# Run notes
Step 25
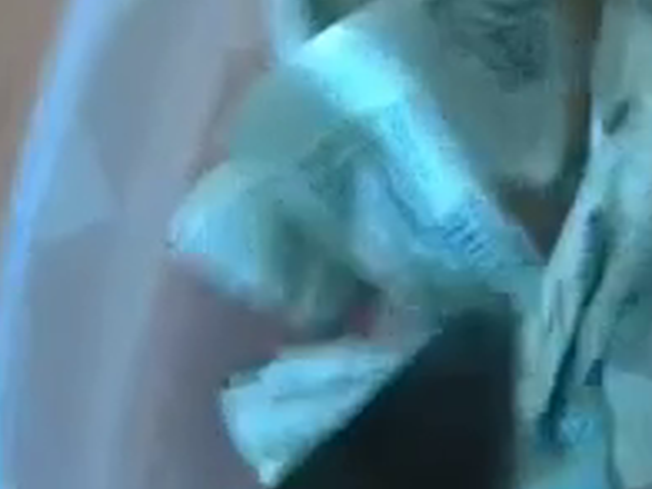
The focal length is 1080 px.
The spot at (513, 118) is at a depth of 5.7 in.
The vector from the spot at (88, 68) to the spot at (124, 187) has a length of 0.7 in.
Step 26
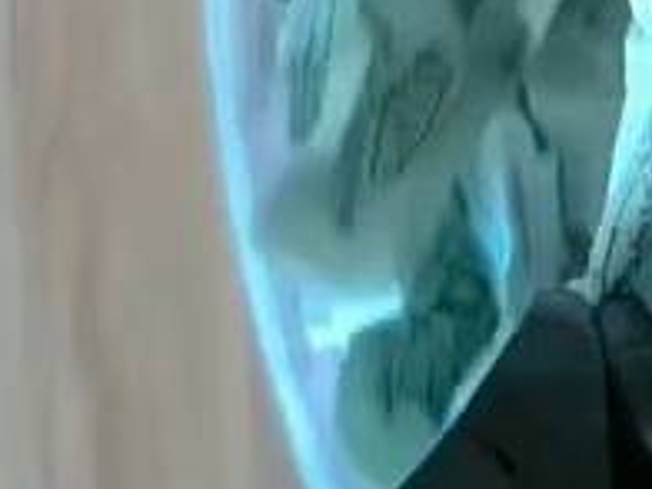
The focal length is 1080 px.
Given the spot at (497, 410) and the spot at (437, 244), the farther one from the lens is the spot at (437, 244).
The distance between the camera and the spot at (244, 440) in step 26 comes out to 8.1 in.
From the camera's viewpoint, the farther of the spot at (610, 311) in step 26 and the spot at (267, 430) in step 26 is the spot at (267, 430) in step 26.
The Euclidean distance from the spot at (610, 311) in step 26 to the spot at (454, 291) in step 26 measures 1.7 in.
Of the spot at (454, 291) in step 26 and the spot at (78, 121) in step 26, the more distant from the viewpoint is the spot at (78, 121) in step 26.
